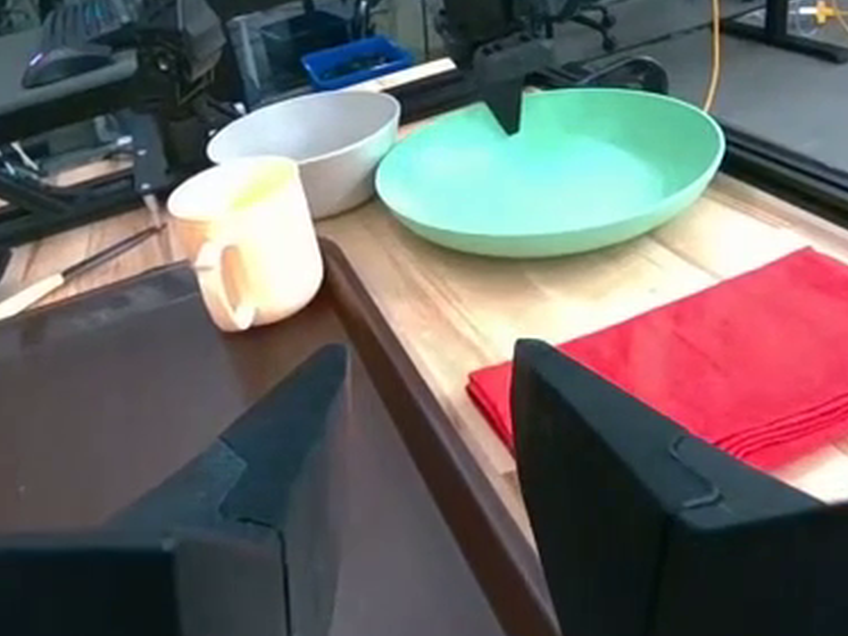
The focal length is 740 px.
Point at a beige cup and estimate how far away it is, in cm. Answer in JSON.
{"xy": [264, 250], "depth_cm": 45.3}
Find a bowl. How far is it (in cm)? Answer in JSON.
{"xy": [553, 189], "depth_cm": 57.2}
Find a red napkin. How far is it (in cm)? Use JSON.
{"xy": [794, 353], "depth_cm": 35.6}
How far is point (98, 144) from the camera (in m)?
0.893
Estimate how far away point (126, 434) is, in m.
0.420
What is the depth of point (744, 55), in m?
3.045
